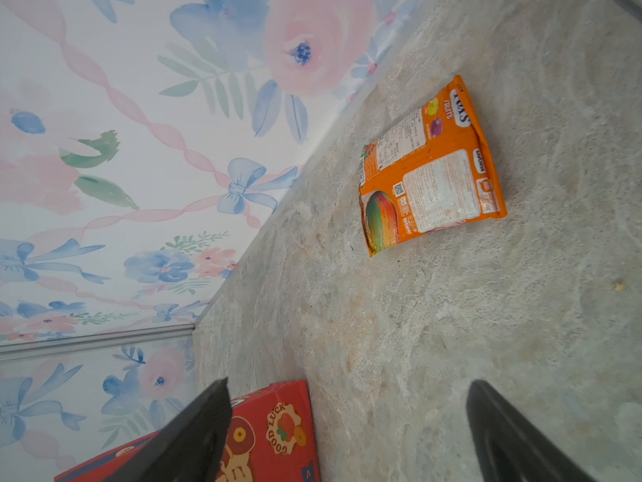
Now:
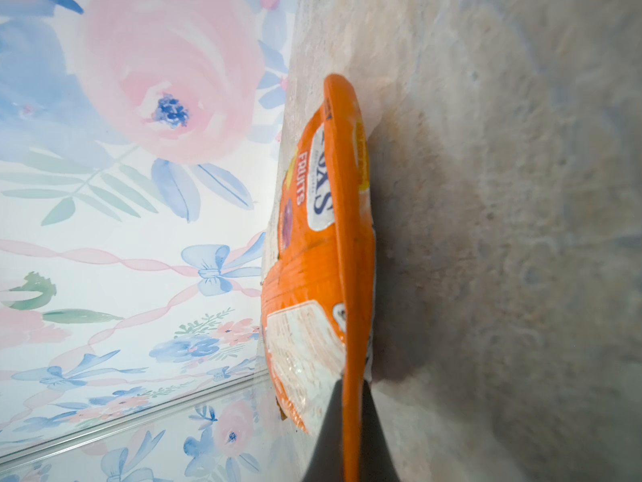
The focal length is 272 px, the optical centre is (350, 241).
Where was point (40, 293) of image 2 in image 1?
[98, 154]
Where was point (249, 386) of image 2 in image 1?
[185, 335]
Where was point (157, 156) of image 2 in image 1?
[272, 78]
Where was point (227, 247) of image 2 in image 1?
[264, 170]
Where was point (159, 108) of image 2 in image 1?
[297, 48]
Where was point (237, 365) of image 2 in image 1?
[185, 306]
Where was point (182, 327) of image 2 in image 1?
[176, 239]
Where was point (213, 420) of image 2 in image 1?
[141, 362]
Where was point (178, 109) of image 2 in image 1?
[306, 54]
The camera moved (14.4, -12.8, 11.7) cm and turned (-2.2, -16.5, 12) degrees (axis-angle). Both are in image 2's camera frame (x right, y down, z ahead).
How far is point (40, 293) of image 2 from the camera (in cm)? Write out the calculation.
In image 1: (98, 154)
Lens distortion: small
With the camera's turn undone = (98, 154) rotated by (2.2, 16.5, -12) degrees = (203, 197)
Shift in x = 203 - 40 = 163 px
Pixels from centre = 203 - 350 = -147 px
Depth = (focal length · move right - pixels from centre · move ahead) / shift = (272 · 14.4 - (-147) · 11.7) / 163 = (3916.8 - (-1719.9)) / 163 = 5636.7 / 163 = 34.6 cm
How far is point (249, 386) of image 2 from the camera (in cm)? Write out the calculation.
In image 1: (185, 335)
Lens distortion: small, but non-square pixels can throw off triangulation
Depth ≈ 96.4 cm
